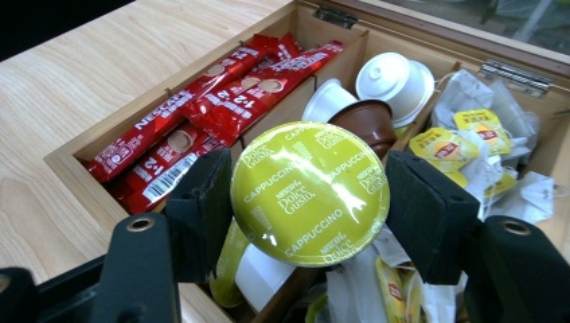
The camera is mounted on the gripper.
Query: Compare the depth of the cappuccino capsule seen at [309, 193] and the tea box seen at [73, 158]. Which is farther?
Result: tea box
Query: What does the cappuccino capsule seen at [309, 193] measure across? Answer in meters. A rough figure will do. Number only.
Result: 0.05
